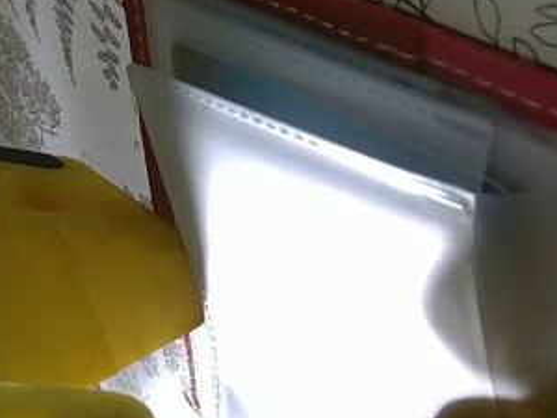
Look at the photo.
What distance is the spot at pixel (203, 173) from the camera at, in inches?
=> 4.3 in
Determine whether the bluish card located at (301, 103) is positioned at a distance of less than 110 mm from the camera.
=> Yep
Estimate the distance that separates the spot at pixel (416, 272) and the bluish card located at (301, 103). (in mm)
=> 24 mm
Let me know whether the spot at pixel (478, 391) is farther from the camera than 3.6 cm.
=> Yep
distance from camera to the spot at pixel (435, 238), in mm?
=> 76 mm
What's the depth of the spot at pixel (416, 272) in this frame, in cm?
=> 8.1 cm
